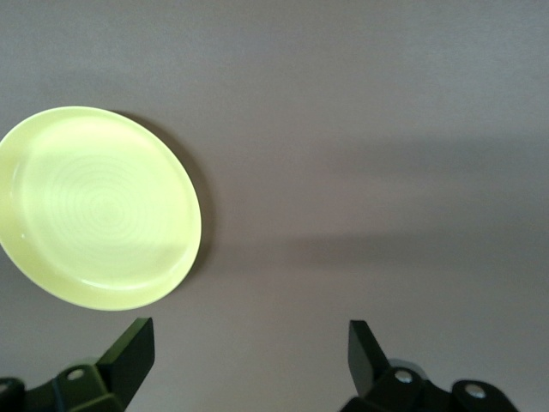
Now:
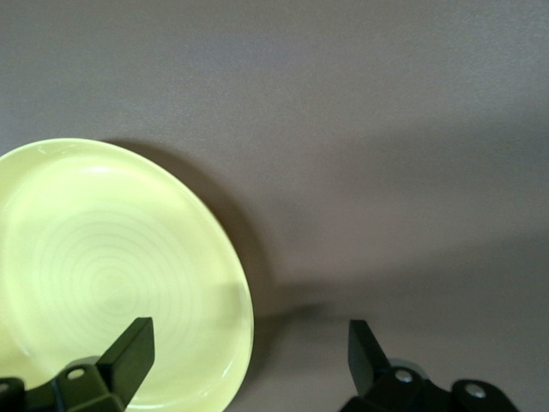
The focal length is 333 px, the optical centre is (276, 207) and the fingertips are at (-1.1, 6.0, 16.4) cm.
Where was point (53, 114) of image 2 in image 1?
[75, 86]
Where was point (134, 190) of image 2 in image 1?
[131, 146]
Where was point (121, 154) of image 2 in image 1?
[125, 121]
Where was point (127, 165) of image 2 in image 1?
[129, 128]
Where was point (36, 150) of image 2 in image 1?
[64, 110]
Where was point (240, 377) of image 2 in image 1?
[184, 273]
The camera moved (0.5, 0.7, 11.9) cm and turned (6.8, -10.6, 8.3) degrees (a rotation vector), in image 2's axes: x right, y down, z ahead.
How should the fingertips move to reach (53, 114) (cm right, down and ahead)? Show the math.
Match in image 1: (75, 86)
Lens distortion: small
Corrected for the turn = (75, 86) rotated by (-6.8, 10.6, -8.3) degrees = (145, 160)
Disparity in x = 145 - 53 = 92 px
Pixels from centre = 145 - 276 = -131 px
Depth = (focal length * move right - pixels from centre * move ahead) / disparity = (333 * 0.5 - (-131) * 11.9) / 92 = (166.5 - (-1558.9)) / 92 = 1725.4 / 92 = 18.8 cm
Right of the camera ≈ -12.8 cm
Down from the camera ≈ -5.3 cm
Offset = (right, down, depth) - fingertips = (-12.8, -5.3, 18.8) - (-1.1, 6.0, 16.4) = (-11.7, -11.3, 2.4) cm
Between the fingers? no
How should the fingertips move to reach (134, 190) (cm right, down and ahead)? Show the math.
Match in image 1: (131, 146)
Lens distortion: small
Corrected for the turn = (131, 146) rotated by (-6.8, 10.6, -8.3) degrees = (197, 204)
Disparity in x = 197 - 134 = 63 px
Pixels from centre = 197 - 276 = -79 px
Depth = (focal length * move right - pixels from centre * move ahead) / disparity = (333 * 0.5 - (-79) * 11.9) / 63 = (166.5 - (-940.1)) / 63 = 1106.6 / 63 = 17.6 cm
Right of the camera = (x - centre x) * depth / focal length = (134 - 276) * 17.6 / 333 = -7.5 cm
Down from the camera = (y - centre y) * depth / focal length = (190 - 207) * 17.6 / 333 = -0.9 cm
Offset = (right, down, depth) - fingertips = (-7.5, -0.9, 17.6) - (-1.1, 6.0, 16.4) = (-6.4, -6.9, 1.2) cm
Between the fingers? no
